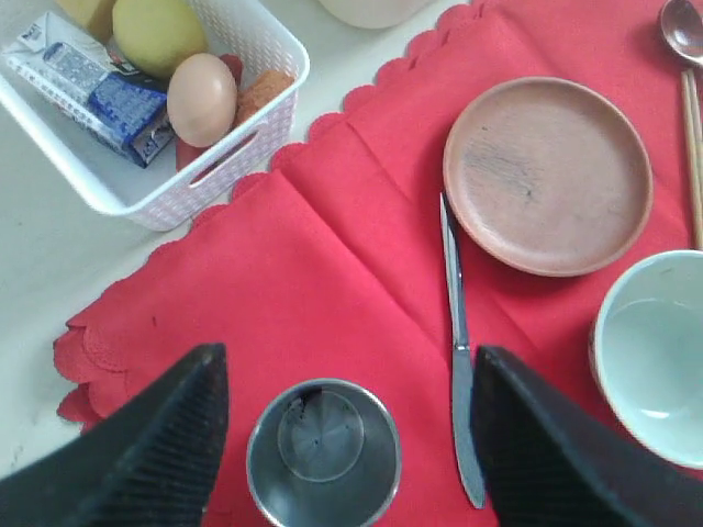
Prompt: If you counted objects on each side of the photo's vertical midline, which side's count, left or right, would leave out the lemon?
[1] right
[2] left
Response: 1

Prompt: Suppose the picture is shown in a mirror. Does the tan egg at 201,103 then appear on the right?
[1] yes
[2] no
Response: 1

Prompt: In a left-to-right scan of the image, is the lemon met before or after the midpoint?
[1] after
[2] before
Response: 2

